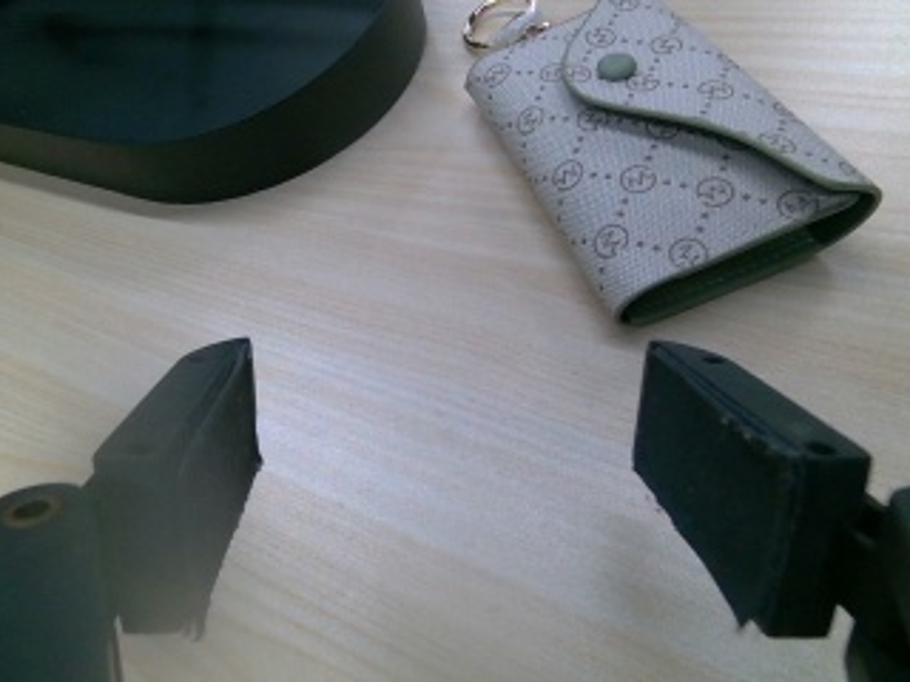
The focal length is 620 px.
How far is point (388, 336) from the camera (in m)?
0.172
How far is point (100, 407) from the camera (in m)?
0.184
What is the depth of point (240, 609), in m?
0.144
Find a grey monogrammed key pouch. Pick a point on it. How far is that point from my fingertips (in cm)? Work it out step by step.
Where the fingertips would meet: at (439, 388), depth ≈ 11.2 cm
Grey monogrammed key pouch: at (695, 191), depth ≈ 14.7 cm
Forward = object depth - fingertip depth = 14.7 - 11.2 = 3.5 cm
Right of the fingertips ≈ 6.4 cm
Down from the fingertips ≈ -4.4 cm
Straight-line distance = √(forward² + right² + down²) = √(3.5² + 6.4² + (-4.4)²) = 8.5 cm
